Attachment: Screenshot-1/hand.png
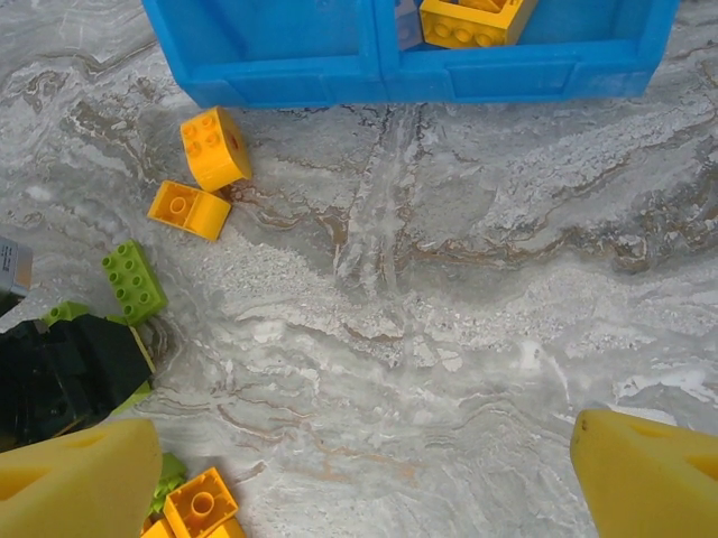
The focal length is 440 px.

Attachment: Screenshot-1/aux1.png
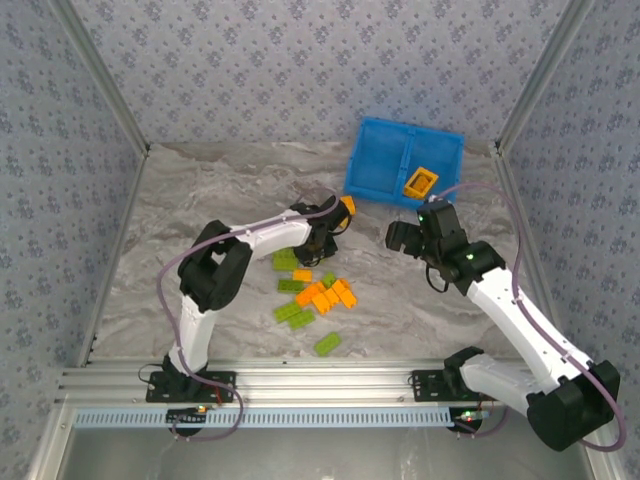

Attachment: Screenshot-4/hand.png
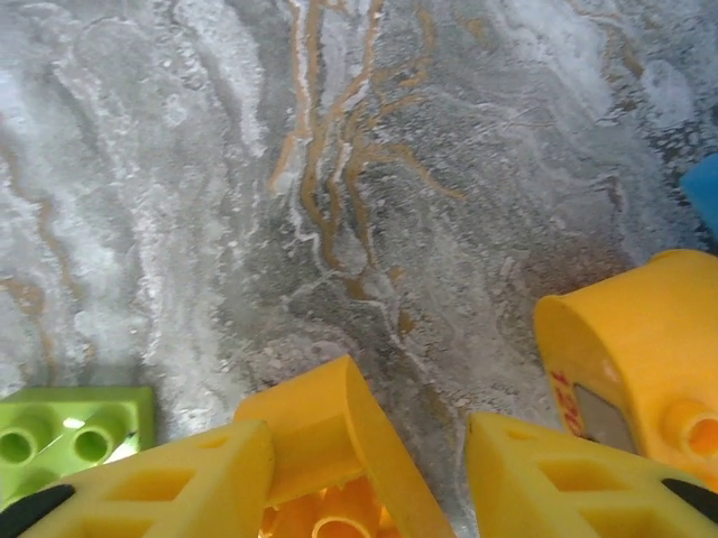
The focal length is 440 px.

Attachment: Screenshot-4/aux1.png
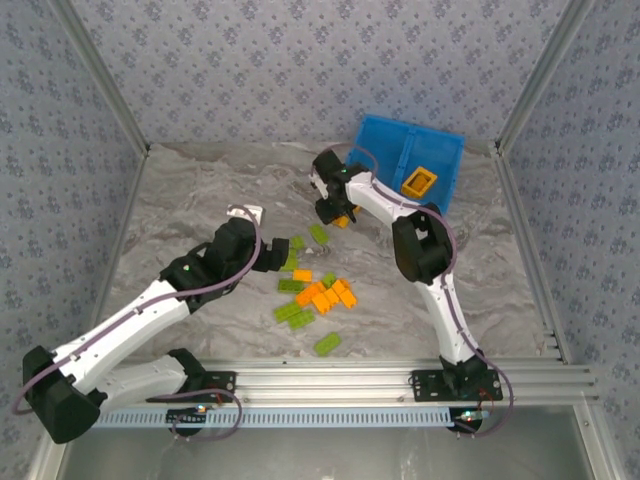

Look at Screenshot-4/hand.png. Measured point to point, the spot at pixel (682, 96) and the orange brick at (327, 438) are 11.9 cm apart.
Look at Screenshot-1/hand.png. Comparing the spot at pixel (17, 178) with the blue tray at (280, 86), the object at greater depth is the spot at pixel (17, 178).
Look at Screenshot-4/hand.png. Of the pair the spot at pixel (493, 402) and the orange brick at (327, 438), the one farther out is the spot at pixel (493, 402).
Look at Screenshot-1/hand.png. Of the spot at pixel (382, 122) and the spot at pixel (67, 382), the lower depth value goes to the spot at pixel (67, 382).
